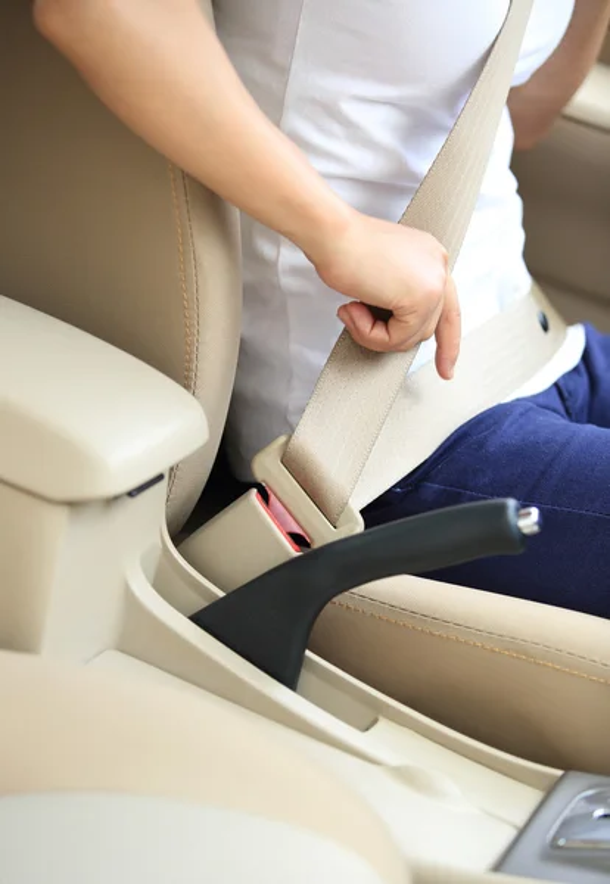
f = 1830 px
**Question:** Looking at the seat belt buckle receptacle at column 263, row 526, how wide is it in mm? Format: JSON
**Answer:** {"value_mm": 63}

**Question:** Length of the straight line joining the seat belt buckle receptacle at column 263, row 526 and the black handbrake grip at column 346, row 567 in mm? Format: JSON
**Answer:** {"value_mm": 82}

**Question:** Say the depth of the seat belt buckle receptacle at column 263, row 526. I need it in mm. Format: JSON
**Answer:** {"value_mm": 1118}

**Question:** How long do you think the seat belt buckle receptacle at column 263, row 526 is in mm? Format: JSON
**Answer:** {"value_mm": 105}

